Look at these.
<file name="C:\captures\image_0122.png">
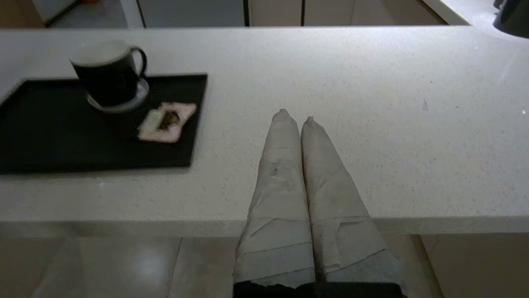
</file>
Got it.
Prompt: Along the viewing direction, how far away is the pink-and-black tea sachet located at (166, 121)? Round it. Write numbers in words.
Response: Fifty-one centimetres

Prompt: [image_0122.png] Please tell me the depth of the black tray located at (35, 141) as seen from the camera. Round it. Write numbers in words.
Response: Forty-eight centimetres

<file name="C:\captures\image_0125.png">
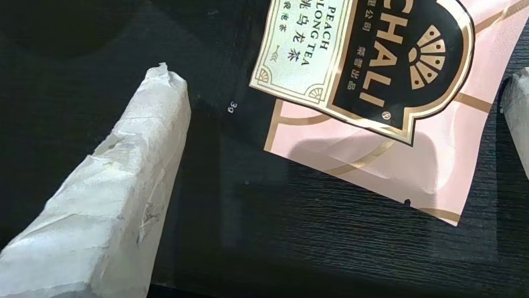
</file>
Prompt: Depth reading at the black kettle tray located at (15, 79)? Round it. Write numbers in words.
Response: Nineteen centimetres

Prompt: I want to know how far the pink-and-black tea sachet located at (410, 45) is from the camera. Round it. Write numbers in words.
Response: Twelve centimetres

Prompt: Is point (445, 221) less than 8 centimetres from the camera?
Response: No

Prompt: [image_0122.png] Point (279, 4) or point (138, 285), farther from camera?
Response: Point (279, 4)

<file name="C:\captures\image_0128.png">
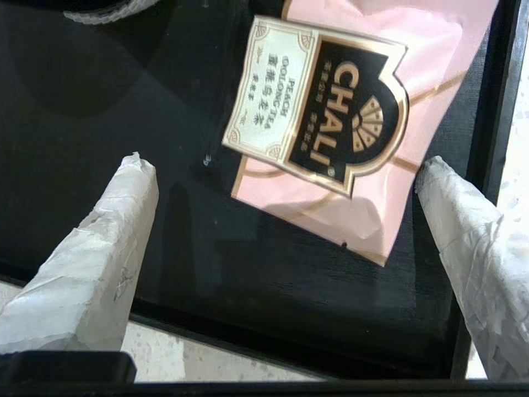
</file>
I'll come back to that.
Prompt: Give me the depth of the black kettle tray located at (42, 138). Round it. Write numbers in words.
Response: Nineteen centimetres

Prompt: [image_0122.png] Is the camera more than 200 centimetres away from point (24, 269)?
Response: No

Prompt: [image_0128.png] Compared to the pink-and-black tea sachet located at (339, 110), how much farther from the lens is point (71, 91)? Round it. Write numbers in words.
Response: Five centimetres

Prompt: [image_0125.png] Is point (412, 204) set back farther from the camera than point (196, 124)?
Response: No

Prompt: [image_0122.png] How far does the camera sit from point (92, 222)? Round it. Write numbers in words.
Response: Thirty-nine centimetres

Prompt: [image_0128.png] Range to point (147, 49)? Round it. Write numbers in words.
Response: Sixteen centimetres

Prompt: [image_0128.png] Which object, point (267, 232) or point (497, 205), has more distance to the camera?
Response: Point (267, 232)

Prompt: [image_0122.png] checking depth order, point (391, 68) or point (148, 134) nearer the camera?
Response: Point (148, 134)

